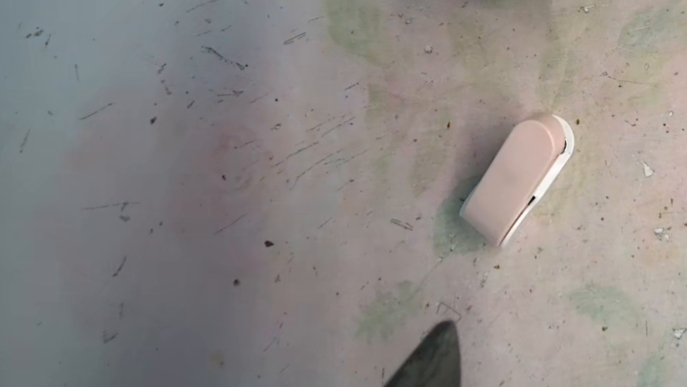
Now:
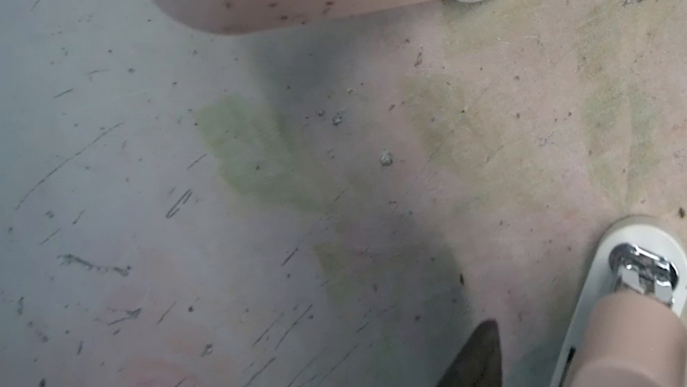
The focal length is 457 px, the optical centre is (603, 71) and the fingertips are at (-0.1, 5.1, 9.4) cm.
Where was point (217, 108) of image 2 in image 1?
out of view
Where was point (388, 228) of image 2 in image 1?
[416, 86]
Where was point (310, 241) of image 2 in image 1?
[367, 81]
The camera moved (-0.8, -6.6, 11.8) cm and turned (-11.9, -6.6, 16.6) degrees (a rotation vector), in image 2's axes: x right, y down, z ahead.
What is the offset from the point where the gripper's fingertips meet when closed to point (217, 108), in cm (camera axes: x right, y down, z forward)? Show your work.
Match in image 1: out of view, so can't triangulate
Depth ≈ 14.7 cm
Right of the camera = (x − centre x) × depth / focal length = (217 − 603) × 14.7 / 457 = -12.4 cm
Down from the camera = (y − centre y) × depth / focal length = (108 − 71) × 14.7 / 457 = 1.2 cm
Offset = (right, down, depth) − fingertips = (-12.4, 1.2, 14.7) − (-0.1, 5.1, 9.4) = (-12.3, -3.9, 5.3) cm
Between the fingers? no
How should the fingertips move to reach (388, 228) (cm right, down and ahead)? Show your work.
Match in image 1: (416, 86)
Lens distortion: small
With the camera's turn undone = (416, 86) rotated by (11.9, 6.6, -16.6) degrees = (472, 37)
Shift in y = 37 − 228 = -191 px
Pixels from centre = 37 − 71 = -34 px
Depth = (focal length × move down − pixels from centre × move ahead) / shift = (457 × (-6.6) − (-34) × 11.8) / (-191) = (-3016.2 − (-401.2)) / (-191) = -2615 / (-191) = 13.7 cm
Right of the camera ≈ -6.4 cm
Down from the camera ≈ 4.3 cm
Offset = (right, down, depth) − fingertips = (-6.4, 4.3, 13.7) − (-0.1, 5.1, 9.4) = (-6.3, -0.8, 4.3) cm
Between the fingers? no
